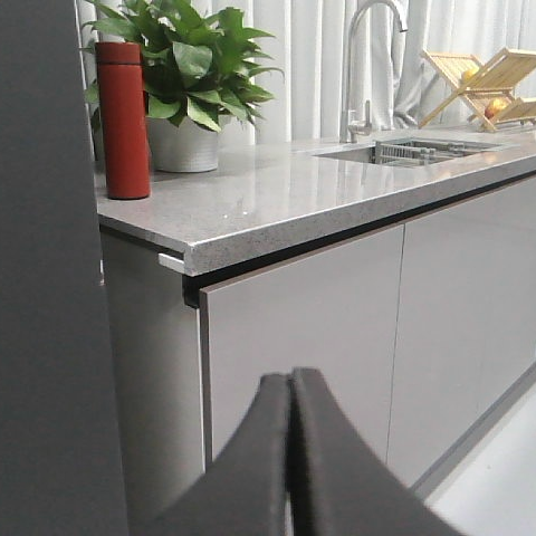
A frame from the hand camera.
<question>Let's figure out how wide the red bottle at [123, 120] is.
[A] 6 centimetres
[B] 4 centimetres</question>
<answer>A</answer>
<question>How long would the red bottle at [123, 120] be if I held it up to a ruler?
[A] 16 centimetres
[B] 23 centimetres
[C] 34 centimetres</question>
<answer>B</answer>
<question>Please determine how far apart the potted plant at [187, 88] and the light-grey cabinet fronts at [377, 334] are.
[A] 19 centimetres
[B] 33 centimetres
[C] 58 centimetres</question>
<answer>C</answer>
